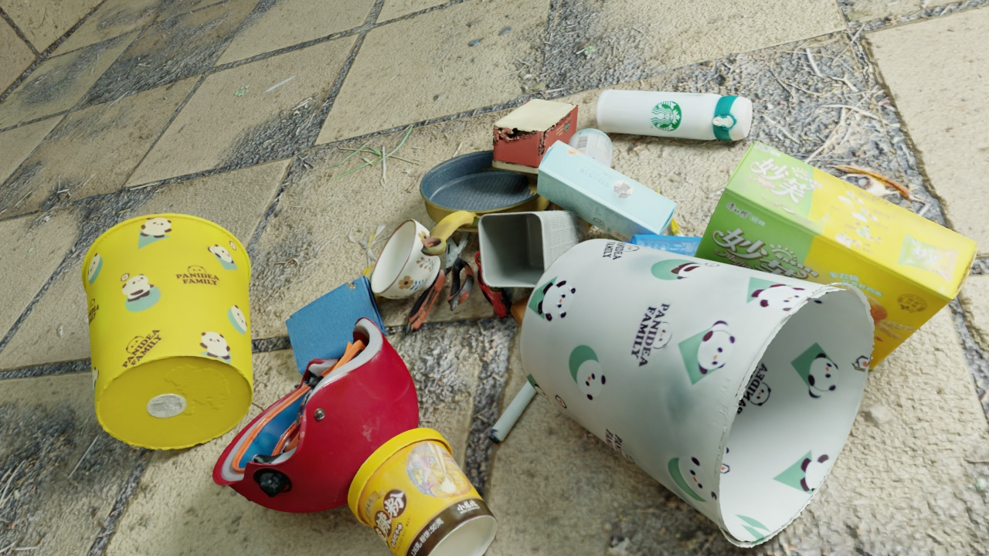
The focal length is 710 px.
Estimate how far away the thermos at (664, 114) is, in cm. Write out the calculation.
Edges: (596, 111), (752, 119)
Real size across the line of sight ≈ 22.8 cm
Size in the image = √((752 − 596)² + (119 − 111)²) = 156 px
Distance from the camera = focal length × real size / size in the image = 710 × 22.8 / 156 = 103.8 cm
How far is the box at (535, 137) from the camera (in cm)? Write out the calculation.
Edges: (493, 131), (576, 131)
Real size across the line of sight ≈ 12.4 cm
Size in the image = 576 − 493 = 83 px
Distance from the camera = focal length × real size / size in the image = 710 × 12.4 / 83 = 106.1 cm
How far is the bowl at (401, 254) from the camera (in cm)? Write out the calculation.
Edges: (423, 226), (379, 296)
Real size across the line of sight ≈ 11.5 cm
Size in the image = √((423 − 379)² + (296 − 226)²) = 83 px
Distance from the camera = focal length × real size / size in the image = 710 × 11.5 / 83 = 98.4 cm
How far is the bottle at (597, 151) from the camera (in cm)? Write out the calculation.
Edges: (576, 131), (589, 228)
Real size across the line of sight ≈ 13.8 cm
Size in the image = √((589 − 576)² + (228 − 131)²) = 98 px
Distance from the camera = focal length × real size / size in the image = 710 × 13.8 / 98 = 100.0 cm
